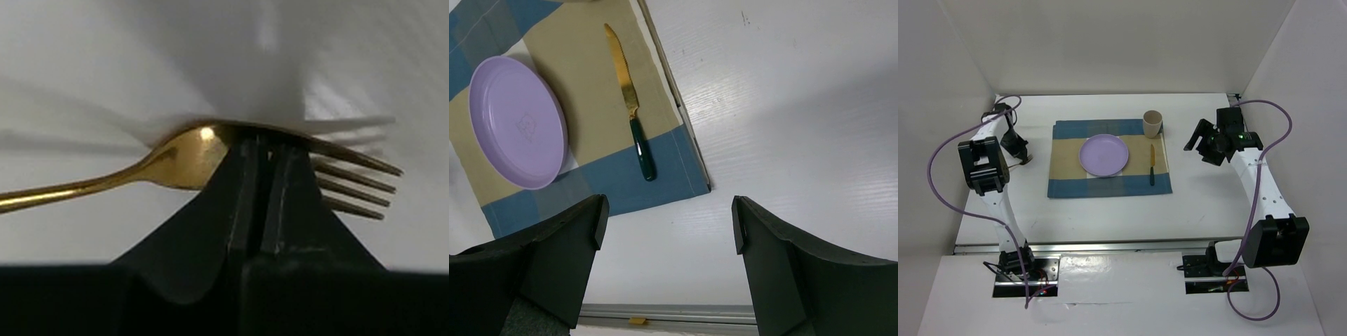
What's the depth of the point at (192, 44) in this frame? Roughly is fine. Tell me briefly. Approximately 0.13 m.
The fork at pixel (179, 160) and the point at (307, 330): which is further from the camera? Answer in a sentence. The fork at pixel (179, 160), it's more distant.
Range to the point at (31, 168)? Roughly is fine. Answer in a sentence. I'd estimate 0.16 m.
I'm trying to tell which is farther from the camera, the point at (154, 107) or the point at (285, 180). Answer in a sentence. The point at (154, 107) is deeper.
